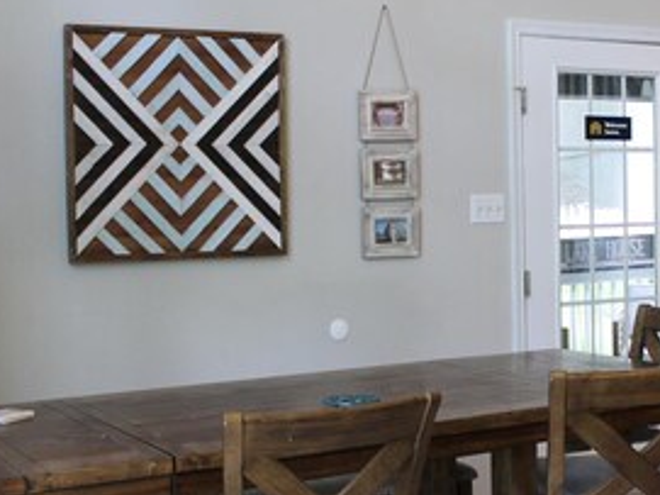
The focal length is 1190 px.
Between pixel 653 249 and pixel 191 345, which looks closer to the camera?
pixel 191 345

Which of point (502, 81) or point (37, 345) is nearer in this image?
point (37, 345)

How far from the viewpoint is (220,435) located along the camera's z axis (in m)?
2.53

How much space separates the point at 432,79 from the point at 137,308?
138 cm

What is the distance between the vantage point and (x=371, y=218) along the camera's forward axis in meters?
4.34

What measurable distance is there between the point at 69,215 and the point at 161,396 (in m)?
0.96

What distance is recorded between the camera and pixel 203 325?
4096 millimetres

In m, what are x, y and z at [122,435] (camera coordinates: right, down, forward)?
(-0.44, 0.40, 2.59)

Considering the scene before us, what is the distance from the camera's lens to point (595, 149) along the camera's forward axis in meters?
4.77

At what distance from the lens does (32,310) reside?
388 cm

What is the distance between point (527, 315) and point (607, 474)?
1.46 m

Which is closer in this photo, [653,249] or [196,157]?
[196,157]

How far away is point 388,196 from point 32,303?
1304 millimetres

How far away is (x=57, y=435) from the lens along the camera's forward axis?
2.63 metres

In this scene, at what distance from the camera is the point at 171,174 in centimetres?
399

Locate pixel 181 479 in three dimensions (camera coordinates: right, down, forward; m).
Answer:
(-0.29, 0.45, 2.32)

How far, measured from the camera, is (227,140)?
4076 mm

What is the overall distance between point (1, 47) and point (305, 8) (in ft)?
3.41

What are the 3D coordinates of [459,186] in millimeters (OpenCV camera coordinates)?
(492, -231, 4524)

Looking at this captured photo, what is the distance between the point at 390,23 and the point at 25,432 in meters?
2.28

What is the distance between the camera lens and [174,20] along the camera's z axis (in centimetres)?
403
